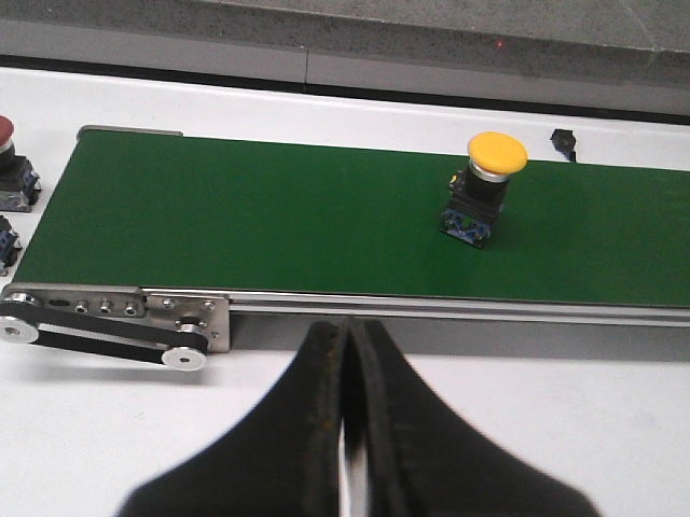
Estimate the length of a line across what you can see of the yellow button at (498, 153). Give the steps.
Actual size ≈ 3.8 cm
Edges: (467, 145), (526, 160)
Apparent size = sqrt((526 - 467)^2 + (160 - 145)^2) = 61 px
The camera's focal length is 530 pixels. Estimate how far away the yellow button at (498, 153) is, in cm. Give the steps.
Distance = focal length * actual size / apparent size = 530 * 3.8 / 61 = 33.0 cm
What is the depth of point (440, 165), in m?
0.43
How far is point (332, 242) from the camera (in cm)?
36.4
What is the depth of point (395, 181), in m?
0.41
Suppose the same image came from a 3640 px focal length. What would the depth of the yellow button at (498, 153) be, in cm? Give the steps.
Distance = focal length * actual size / apparent size = 3640 * 3.8 / 61 = 226.8 cm
